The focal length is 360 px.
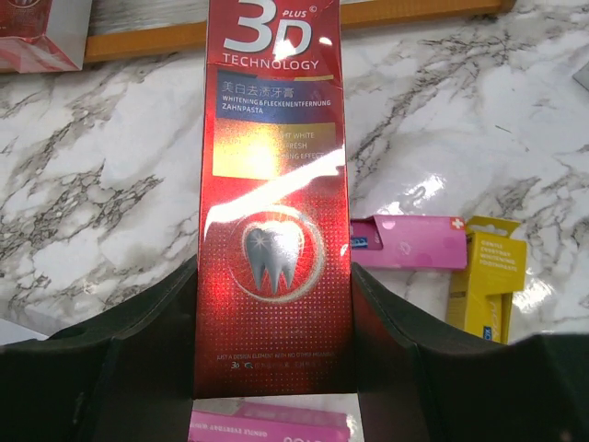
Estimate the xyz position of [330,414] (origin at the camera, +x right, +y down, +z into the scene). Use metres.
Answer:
(0.024, 0.132, 0.250)

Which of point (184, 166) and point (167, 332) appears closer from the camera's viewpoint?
point (167, 332)

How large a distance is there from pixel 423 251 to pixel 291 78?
15.6 centimetres

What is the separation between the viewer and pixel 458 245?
24.4cm

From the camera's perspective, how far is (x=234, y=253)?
12.4cm

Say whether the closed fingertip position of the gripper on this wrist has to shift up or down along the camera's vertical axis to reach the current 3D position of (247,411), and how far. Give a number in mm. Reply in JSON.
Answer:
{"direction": "down", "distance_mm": 105}

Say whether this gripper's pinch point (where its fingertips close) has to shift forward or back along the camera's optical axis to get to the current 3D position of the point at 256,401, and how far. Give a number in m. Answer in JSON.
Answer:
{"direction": "forward", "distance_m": 0.114}

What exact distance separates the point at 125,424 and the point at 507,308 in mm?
251

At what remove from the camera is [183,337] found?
0.325 ft

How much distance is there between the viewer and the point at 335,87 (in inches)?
5.61

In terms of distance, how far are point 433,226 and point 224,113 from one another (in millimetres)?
171

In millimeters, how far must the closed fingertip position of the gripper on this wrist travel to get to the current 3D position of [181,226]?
172

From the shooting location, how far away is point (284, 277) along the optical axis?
0.404ft

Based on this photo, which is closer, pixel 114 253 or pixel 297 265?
pixel 297 265

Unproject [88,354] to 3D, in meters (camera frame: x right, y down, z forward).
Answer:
(-0.032, 0.020, 0.055)

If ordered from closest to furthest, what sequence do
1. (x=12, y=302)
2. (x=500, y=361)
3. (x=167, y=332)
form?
(x=500, y=361), (x=167, y=332), (x=12, y=302)

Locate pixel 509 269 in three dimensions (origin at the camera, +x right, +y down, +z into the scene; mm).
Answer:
(141, 29, 237)

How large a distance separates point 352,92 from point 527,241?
186mm

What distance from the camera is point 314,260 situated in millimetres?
126

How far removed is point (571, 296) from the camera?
0.26m

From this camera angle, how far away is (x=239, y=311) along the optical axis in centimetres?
11.9

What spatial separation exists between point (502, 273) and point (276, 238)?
0.18 m

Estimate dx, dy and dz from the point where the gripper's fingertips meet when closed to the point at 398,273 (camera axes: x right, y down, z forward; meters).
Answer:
(0.084, 0.018, 0.126)

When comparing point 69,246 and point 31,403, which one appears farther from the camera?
point 69,246

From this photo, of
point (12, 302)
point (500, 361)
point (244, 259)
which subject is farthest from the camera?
point (12, 302)

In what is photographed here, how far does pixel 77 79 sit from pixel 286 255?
1.075 feet

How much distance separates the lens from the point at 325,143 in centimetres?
13.7
